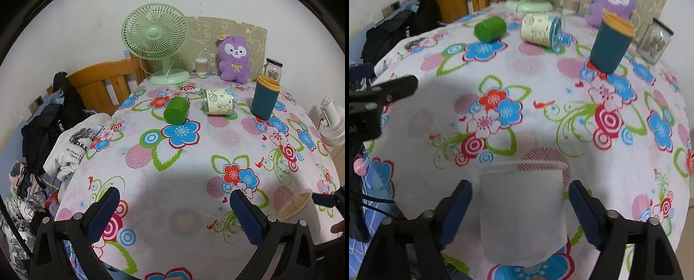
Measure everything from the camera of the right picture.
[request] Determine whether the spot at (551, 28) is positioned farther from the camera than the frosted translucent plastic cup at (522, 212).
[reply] Yes.
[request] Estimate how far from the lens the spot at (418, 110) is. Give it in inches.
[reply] Roughly 7.7 in from the viewpoint.
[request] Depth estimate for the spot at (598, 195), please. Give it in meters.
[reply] About 0.154 m from the camera.
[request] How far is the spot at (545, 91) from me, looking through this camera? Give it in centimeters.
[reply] Roughly 21.5 cm.
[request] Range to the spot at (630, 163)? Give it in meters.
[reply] It's roughly 0.171 m from the lens.
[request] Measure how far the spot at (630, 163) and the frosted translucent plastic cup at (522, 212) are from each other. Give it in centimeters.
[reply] Estimated: 16.8 cm.
